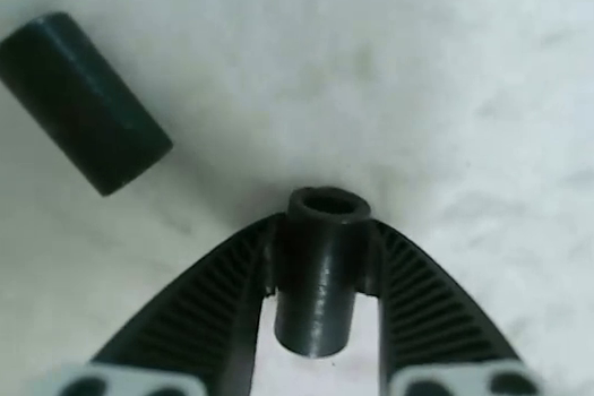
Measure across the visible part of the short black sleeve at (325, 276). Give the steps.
Actual size ≈ 4.2 cm
Opposite edges: (325, 187), (325, 356)
Apparent size = 356 - 187 = 169 px
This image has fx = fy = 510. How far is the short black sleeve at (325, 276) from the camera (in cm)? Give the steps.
Depth = focal length · actual size / apparent size = 510 · 4.2 / 169 = 12.7 cm
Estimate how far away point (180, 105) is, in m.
0.122
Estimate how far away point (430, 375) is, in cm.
7.7
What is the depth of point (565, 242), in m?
0.140
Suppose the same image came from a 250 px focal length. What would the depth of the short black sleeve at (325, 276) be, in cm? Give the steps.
Depth = focal length · actual size / apparent size = 250 · 4.2 / 169 = 6.2 cm
